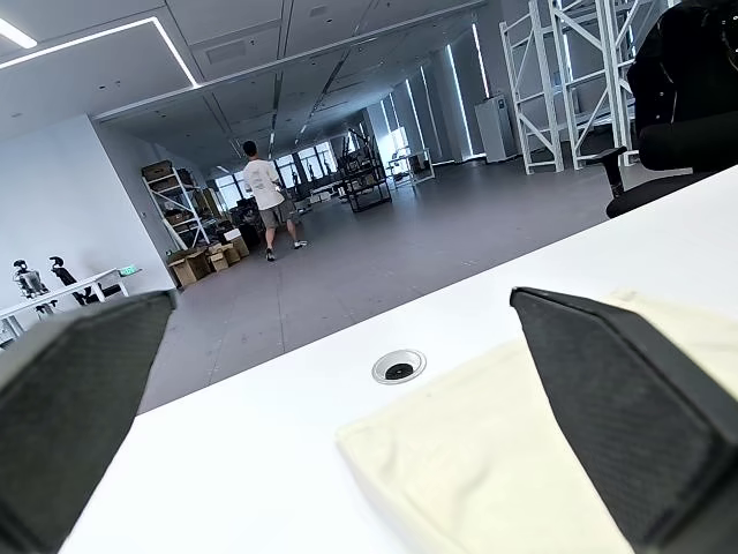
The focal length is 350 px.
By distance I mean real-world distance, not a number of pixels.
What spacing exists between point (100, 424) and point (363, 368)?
0.39 metres

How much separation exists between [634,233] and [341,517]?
1.968ft

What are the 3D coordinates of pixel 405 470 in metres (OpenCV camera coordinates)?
(0.029, 0.137, 0.269)

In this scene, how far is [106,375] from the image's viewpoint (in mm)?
68

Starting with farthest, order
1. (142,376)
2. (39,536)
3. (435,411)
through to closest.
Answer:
(435,411), (142,376), (39,536)

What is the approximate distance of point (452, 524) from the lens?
8.55 inches

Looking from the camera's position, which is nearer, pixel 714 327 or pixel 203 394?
pixel 714 327

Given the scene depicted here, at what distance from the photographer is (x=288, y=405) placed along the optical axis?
1.361 feet

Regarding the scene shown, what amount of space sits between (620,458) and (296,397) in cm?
40.3

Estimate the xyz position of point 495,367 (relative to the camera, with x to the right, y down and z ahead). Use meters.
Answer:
(0.132, 0.078, 0.359)

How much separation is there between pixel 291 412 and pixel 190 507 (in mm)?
126

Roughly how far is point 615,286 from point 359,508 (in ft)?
1.31

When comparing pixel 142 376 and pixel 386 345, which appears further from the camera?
pixel 386 345

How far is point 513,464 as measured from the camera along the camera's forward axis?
0.24 m

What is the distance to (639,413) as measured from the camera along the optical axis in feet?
0.18

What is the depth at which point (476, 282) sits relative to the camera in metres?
0.59

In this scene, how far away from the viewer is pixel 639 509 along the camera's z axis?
0.05m

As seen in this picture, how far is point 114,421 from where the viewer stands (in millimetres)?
71

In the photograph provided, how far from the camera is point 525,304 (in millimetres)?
89

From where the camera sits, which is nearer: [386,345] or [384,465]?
[384,465]

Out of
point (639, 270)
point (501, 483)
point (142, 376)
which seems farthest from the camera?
point (639, 270)

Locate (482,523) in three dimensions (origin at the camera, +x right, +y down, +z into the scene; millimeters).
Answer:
(70, 140, 212)

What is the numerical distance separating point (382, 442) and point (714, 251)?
1.570ft
